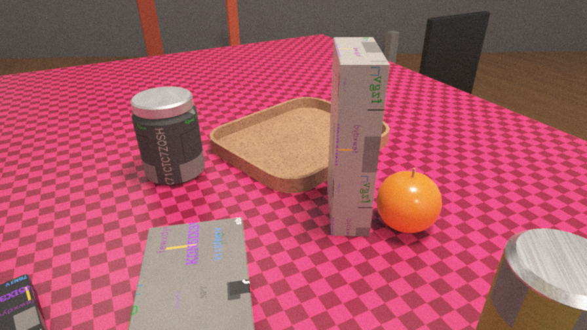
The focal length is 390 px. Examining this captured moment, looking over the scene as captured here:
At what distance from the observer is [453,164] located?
520 millimetres

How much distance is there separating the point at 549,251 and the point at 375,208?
252mm

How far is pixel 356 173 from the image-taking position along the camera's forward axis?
362 mm

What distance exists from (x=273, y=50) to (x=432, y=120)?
1.704 ft

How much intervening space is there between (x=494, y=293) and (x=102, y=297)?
0.303m

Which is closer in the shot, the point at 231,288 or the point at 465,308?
the point at 231,288

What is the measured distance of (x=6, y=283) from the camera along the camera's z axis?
321 mm

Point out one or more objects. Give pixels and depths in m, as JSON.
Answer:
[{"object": "box", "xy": [355, 132], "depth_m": 0.340}, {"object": "tray", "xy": [282, 144], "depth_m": 0.567}, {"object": "jar", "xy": [168, 135], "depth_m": 0.443}]

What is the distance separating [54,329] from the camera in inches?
12.25

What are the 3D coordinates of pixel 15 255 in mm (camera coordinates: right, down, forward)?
(-271, 88, 383)

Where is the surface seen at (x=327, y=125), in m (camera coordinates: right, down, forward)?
(0.054, -0.062, 0.620)

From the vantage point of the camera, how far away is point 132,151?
55.9cm

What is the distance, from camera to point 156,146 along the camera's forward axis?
1.473 feet

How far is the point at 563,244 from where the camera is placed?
19.5cm

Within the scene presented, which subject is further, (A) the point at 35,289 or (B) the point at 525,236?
(A) the point at 35,289

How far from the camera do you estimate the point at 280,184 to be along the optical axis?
46.4cm

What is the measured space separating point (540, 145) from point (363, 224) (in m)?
0.342

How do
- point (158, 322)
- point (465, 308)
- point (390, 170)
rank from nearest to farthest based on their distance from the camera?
point (158, 322), point (465, 308), point (390, 170)
